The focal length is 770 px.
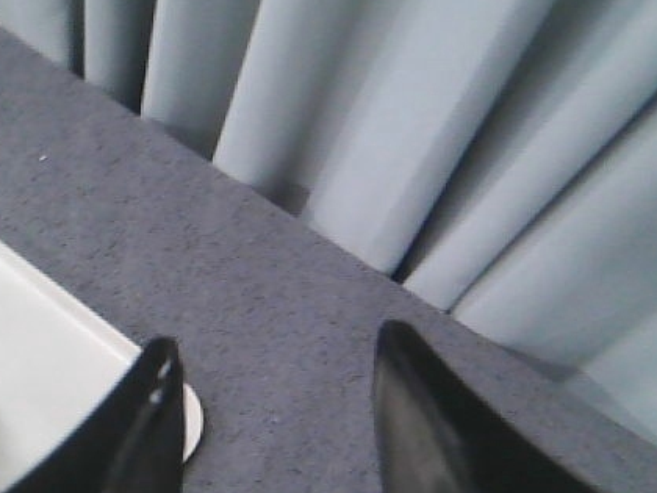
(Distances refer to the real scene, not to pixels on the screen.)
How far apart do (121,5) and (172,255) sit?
0.215 metres

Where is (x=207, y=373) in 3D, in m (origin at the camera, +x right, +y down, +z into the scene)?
(-0.085, 0.089, 0.547)

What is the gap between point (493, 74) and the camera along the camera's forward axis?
0.471m

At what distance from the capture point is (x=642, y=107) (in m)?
0.454

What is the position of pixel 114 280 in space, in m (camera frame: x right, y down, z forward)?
(-0.159, 0.026, 0.568)

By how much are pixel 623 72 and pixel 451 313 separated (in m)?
0.265

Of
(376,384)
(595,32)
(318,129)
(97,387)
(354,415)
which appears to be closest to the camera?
(376,384)

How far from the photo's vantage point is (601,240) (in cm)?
51.7

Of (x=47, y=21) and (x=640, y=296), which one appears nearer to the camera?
(x=640, y=296)

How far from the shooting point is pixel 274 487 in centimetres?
51.6

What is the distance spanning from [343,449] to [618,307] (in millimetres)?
227

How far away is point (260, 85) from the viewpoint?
0.577m

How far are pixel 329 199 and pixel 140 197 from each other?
156 mm

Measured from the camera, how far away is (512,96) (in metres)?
0.508

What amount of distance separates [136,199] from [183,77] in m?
0.116

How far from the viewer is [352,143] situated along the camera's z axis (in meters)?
0.589

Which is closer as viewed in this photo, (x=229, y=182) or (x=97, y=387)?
(x=97, y=387)

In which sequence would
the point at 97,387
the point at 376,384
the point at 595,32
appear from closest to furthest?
the point at 376,384 → the point at 595,32 → the point at 97,387

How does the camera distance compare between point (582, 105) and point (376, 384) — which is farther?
point (582, 105)

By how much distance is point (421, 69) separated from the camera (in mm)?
503

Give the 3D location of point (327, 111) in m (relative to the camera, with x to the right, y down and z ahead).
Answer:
(0.000, -0.107, 0.607)

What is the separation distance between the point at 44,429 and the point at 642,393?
444 millimetres

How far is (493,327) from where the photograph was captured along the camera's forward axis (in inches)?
24.61
